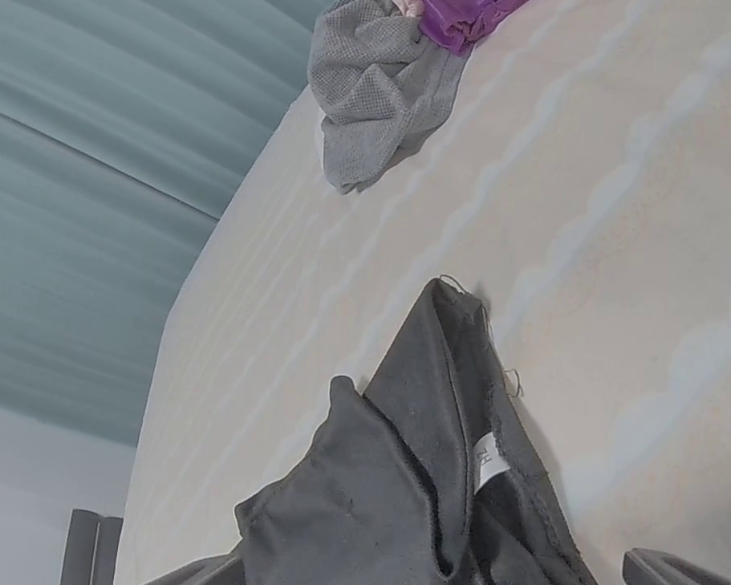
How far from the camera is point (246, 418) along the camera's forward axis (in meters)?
0.377

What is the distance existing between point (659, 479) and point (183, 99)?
166.1 cm

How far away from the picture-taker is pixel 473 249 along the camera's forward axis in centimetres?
21.0

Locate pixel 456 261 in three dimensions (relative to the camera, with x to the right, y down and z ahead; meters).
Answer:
(0.047, -0.017, 0.217)

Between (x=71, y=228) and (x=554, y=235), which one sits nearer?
(x=554, y=235)

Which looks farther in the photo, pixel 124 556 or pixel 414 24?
pixel 124 556

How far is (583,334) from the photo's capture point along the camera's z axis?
5.39 inches

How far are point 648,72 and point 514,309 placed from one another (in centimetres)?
13.3

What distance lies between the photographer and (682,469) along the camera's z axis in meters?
0.089

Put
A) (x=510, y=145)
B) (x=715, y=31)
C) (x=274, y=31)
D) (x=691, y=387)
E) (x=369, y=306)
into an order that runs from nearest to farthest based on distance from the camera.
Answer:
(x=691, y=387)
(x=715, y=31)
(x=510, y=145)
(x=369, y=306)
(x=274, y=31)

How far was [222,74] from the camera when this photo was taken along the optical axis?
136.7cm

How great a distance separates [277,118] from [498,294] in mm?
1503

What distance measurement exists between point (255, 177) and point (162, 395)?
570 mm

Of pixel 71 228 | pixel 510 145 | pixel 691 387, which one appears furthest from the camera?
pixel 71 228

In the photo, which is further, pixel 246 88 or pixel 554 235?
pixel 246 88

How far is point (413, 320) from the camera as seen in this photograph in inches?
7.21

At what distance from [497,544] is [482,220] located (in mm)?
157

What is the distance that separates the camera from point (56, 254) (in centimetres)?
159.8

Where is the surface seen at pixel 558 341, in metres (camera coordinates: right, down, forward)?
(0.072, 0.017, 0.144)

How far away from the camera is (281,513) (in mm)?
223

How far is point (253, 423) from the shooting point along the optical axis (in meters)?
0.355

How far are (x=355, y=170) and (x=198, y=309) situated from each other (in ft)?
2.180

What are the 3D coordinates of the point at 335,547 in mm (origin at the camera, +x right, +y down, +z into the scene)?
(-18, 123, 180)
